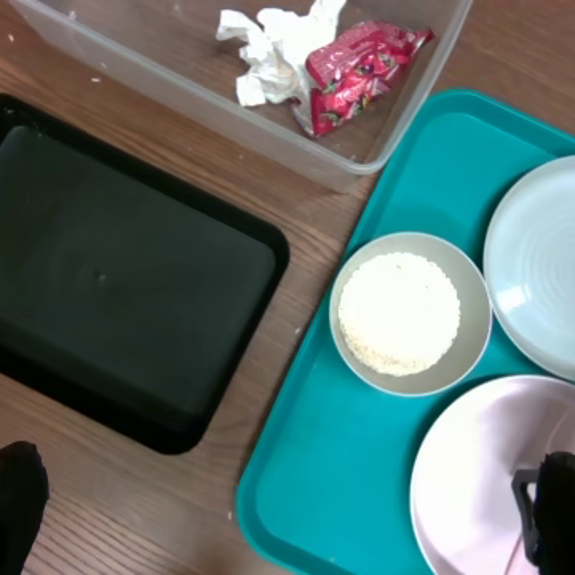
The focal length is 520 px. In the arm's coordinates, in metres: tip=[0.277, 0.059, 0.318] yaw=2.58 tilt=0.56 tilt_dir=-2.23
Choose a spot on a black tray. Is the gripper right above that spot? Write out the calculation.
Black tray: at (72, 265)
Where the gripper would land: (265, 370)
Error right in the picture ≈ -0.157 m
Error up in the picture ≈ 0.082 m
Picture right, in the arm's axes = (cos(yaw), sin(yaw)) = (cos(2.58), sin(2.58)) = (-0.846, 0.533)
Picture up, in the arm's axes = (-sin(yaw), cos(yaw)) = (-0.533, -0.846)
Move = error right × picture right + error up × picture up = -0.157 × (-0.846, 0.533) + 0.082 × (-0.533, -0.846) = (0.089, -0.153) m
Goal = tip + move = (0.277, 0.059) + (0.089, -0.153) = (0.366, -0.094) m
Distance to move = √(0.089² + (-0.153)²) = 0.177 m
Lined up (within 0.02 m)? 0.177 ≥ 0.02, so no
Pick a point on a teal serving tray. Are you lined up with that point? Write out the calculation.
Teal serving tray: at (325, 519)
Where the gripper would land: (265, 370)
Error right in the picture ≈ 0.050 m
Error up in the picture ≈ -0.116 m
Picture right, in the arm's axes = (cos(yaw), sin(yaw)) = (cos(2.58), sin(2.58)) = (-0.846, 0.533)
Picture up, in the arm's axes = (-sin(yaw), cos(yaw)) = (-0.533, -0.846)
Move = error right × picture right + error up × picture up = 0.050 × (-0.846, 0.533) + (-0.116) × (-0.533, -0.846) = (0.020, 0.125) m
Goal = tip + move = (0.277, 0.059) + (0.020, 0.125) = (0.297, 0.184) m
Distance to move = √(0.020² + 0.125²) = 0.127 m
Lined up (within 0.02 m)? 0.127 ≥ 0.02, so no
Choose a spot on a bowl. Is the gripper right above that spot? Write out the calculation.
Bowl: at (427, 382)
Where the gripper would land: (265, 370)
Error right in the picture ≈ 0.123 m
Error up in the picture ≈ -0.006 m
Picture right, in the arm's axes = (cos(yaw), sin(yaw)) = (cos(2.58), sin(2.58)) = (-0.846, 0.533)
Picture up, in the arm's axes = (-sin(yaw), cos(yaw)) = (-0.533, -0.846)
Move = error right × picture right + error up × picture up = 0.123 × (-0.846, 0.533) + (-0.006) × (-0.533, -0.846) = (-0.101, 0.071) m
Goal = tip + move = (0.277, 0.059) + (-0.101, 0.071) = (0.176, 0.130) m
Distance to move = √((-0.101)² + 0.071²) = 0.123 m
Lined up (within 0.02 m)? 0.123 ≥ 0.02, so no
